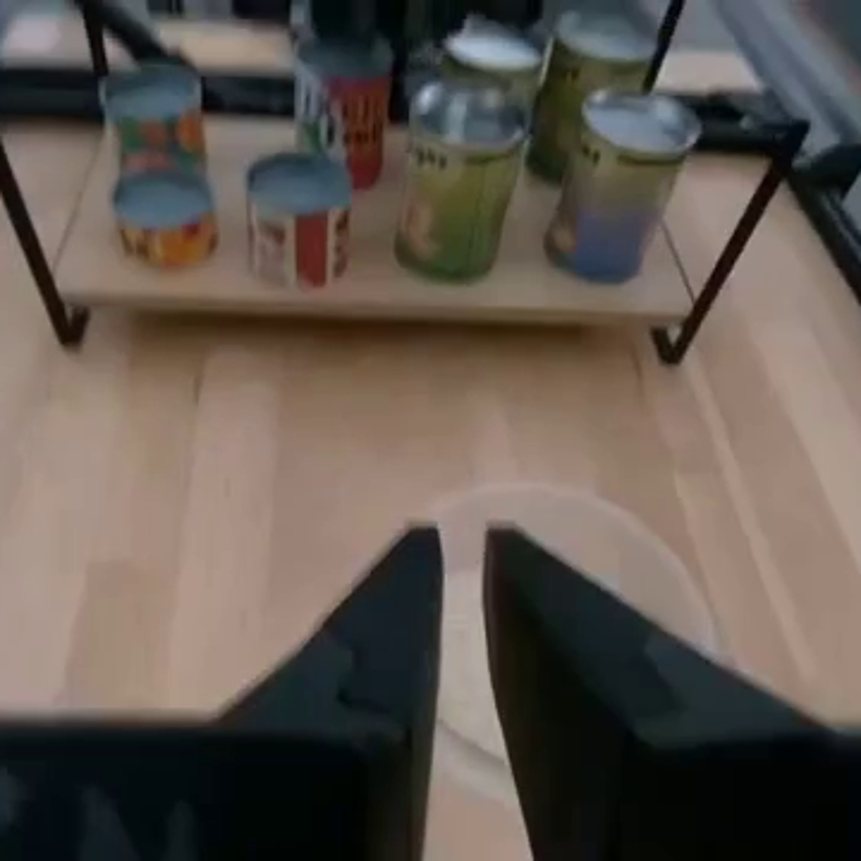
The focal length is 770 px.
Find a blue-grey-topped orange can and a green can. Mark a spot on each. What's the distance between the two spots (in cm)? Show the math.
Blue-grey-topped orange can: at (642, 130), depth ≈ 44.2 cm
Green can: at (489, 51), depth ≈ 48.3 cm
Offset in the image plane ≈ 10.6 cm
Depth offset = 48.3 - 44.2 = 4.1 cm
Total distance = sqrt(offset in the image plane^2 + depth offset^2) = sqrt(10.6^2 + 4.1^2) = 11.4 cm
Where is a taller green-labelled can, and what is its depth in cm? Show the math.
Pixel: (467, 111)
Edge pixels: (451, 278), (471, 83)
Size in pixels = sqrt((471 - 451)^2 + (278 - 83)^2) = 196 px
Actual size ≈ 11.3 cm
Distance from the camera = focal length * actual size / size in pixels = 770 * 11.3 / 196 = 44.4 cm
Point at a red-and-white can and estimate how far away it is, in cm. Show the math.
Pixel: (297, 180)
Edge pixels: (300, 154), (300, 288)
Size in pixels = 288 - 154 = 134 px
Actual size ≈ 8.1 cm
Distance from the camera = focal length * actual size / size in pixels = 770 * 8.1 / 134 = 46.5 cm
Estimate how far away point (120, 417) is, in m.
0.460
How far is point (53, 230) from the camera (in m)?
0.564
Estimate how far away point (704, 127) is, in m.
0.695
